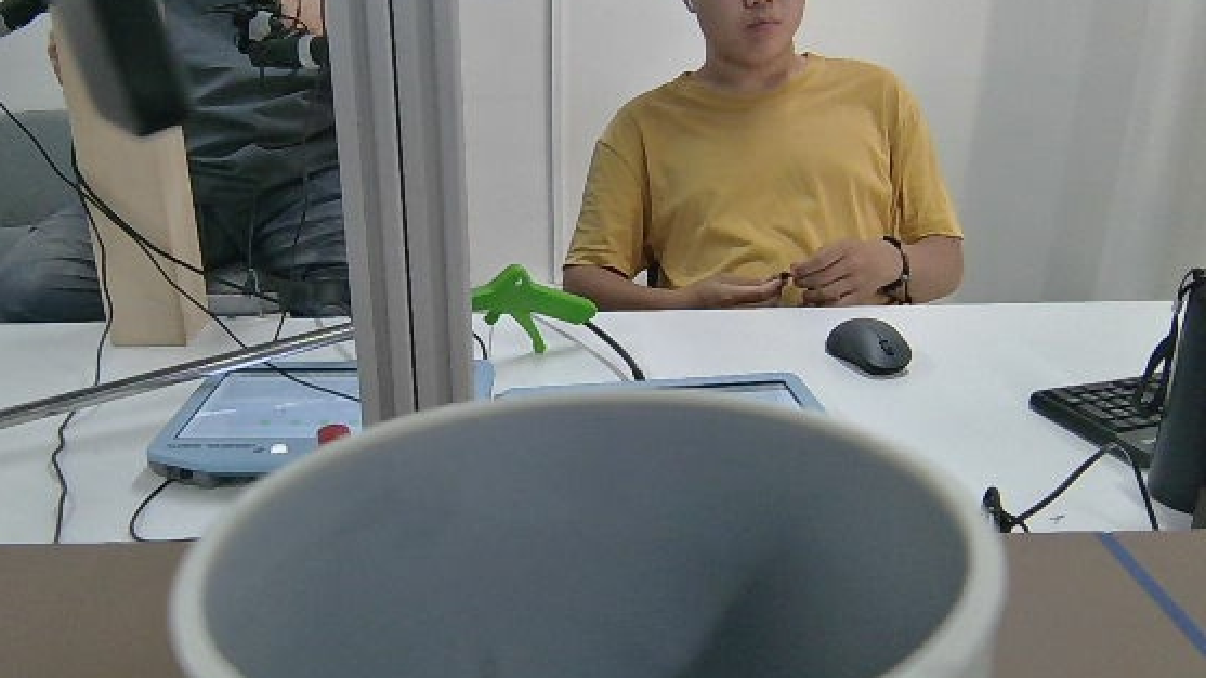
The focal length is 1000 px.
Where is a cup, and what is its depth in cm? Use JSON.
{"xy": [626, 631], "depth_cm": 14.2}
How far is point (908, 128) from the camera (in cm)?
150.7
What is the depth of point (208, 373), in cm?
103.0
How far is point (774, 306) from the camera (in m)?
1.369
